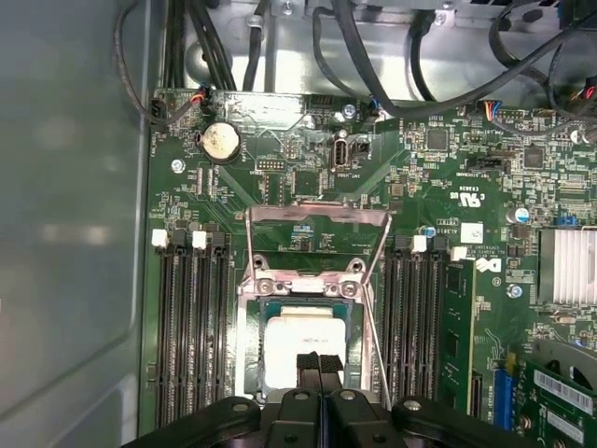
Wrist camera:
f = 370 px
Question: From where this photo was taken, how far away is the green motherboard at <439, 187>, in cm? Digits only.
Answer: 21.5

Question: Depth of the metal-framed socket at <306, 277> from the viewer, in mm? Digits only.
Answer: 205

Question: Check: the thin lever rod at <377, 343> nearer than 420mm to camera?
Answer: yep

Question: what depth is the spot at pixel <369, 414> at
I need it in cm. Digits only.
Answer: 10.2

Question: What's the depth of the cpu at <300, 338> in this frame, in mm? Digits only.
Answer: 202

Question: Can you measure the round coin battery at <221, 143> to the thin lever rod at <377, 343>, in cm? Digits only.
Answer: 14.3

